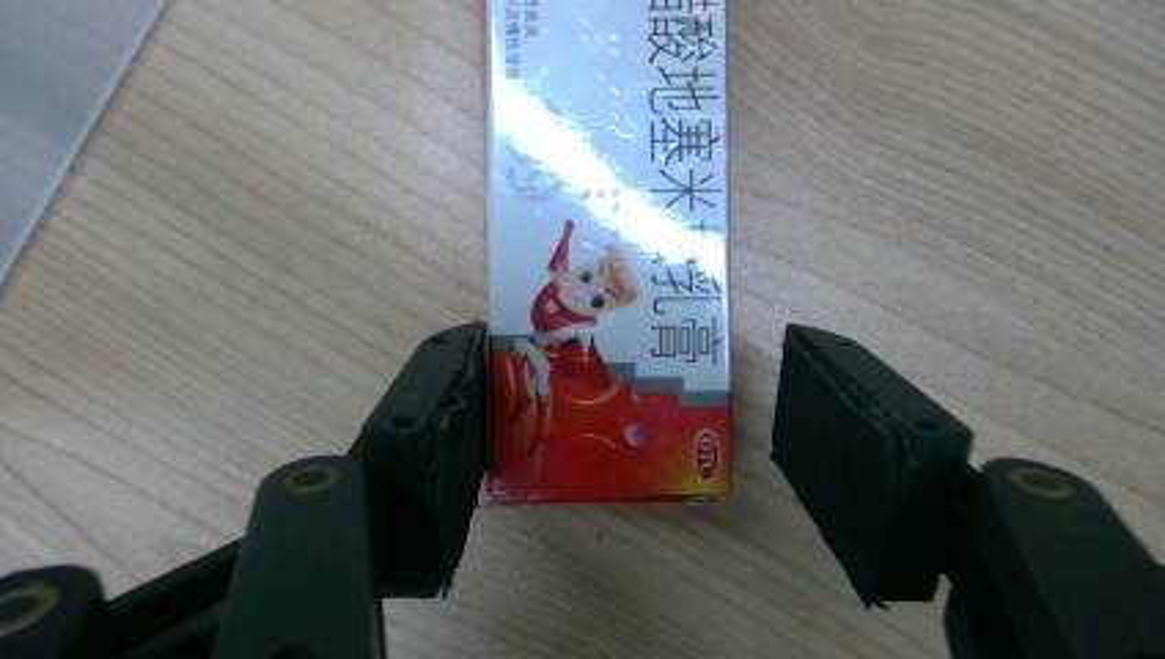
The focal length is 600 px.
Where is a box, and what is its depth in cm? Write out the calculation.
Position in the image: (608, 75)
Edges: (490, 251), (726, 251)
Size in the image = 726 - 490 = 236 px
True size ≈ 3.6 cm
Distance from the camera = focal length × true size / size in the image = 600 × 3.6 / 236 = 9.2 cm
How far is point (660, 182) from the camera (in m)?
0.09
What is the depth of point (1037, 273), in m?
0.12
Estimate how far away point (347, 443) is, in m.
0.12
